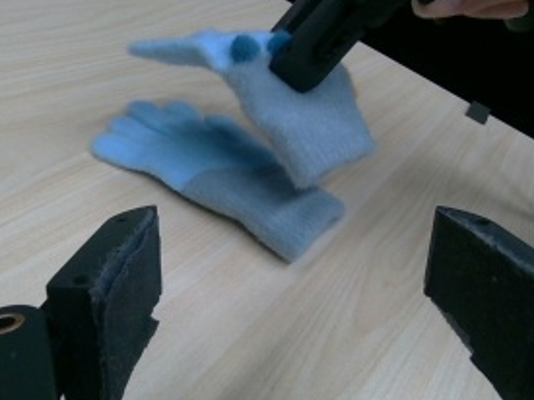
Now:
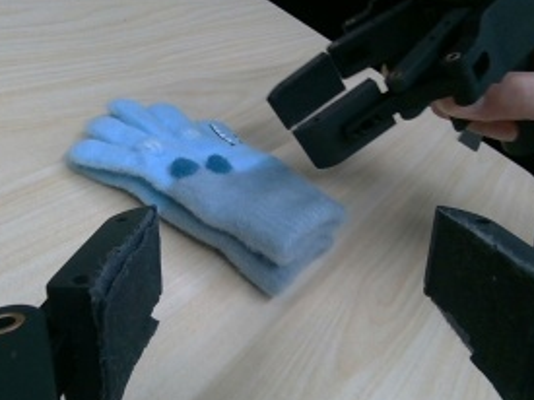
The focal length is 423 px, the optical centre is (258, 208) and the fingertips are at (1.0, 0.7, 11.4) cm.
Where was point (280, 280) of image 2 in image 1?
[298, 245]
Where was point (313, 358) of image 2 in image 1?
[332, 316]
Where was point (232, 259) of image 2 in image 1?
[251, 229]
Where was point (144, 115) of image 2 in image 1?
[157, 114]
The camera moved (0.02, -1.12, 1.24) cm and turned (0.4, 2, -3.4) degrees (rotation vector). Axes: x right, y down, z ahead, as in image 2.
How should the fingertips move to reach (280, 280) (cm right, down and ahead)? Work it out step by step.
Match in image 1: (298, 245)
Lens distortion: small
With the camera's turn undone = (298, 245) rotated by (-0.4, -2, 3.4) degrees = (281, 250)
Disparity in y = 250 - 280 = -30 px
Pixels from centre = 250 - 208 = 42 px
Depth = (focal length * move down - pixels from centre * move ahead) / disparity = (423 * (-1.12) - 42 * 1.24) / (-30) = (-473.76 - 52.08) / (-30) = -525.84 / (-30) = 17.5 cm
Right of the camera = (x - centre x) * depth / focal length = (280 - 258) * 17.5 / 423 = 0.9 cm
Down from the camera = (y - centre y) * depth / focal length = (280 - 208) * 17.5 / 423 = 3.0 cm
Offset = (right, down, depth) - fingertips = (0.9, 3.0, 17.5) - (1.0, 0.7, 11.4) = (-0.1, 2.3, 6.1) cm
Is that point where the fingertips would close? no
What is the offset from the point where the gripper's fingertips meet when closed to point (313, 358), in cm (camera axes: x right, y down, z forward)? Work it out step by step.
Match in image 1: (332, 316)
Lens distortion: small
With the camera's turn undone = (332, 316) rotated by (-0.4, -2, 3.4) degrees = (310, 322)
Disparity in y = 322 - 358 = -36 px
Pixels from centre = 322 - 208 = 114 px
Depth = (focal length * move down - pixels from centre * move ahead) / disparity = (423 * (-1.12) - 114 * 1.24) / (-36) = (-473.76 - 141.36) / (-36) = -615.12 / (-36) = 17.1 cm
Right of the camera = (x - centre x) * depth / focal length = (313 - 258) * 17.1 / 423 = 2.2 cm
Down from the camera = (y - centre y) * depth / focal length = (358 - 208) * 17.1 / 423 = 6.1 cm
Offset = (right, down, depth) - fingertips = (2.2, 6.1, 17.1) - (1.0, 0.7, 11.4) = (1.2, 5.4, 5.7) cm
Is that point where the fingertips would close? no
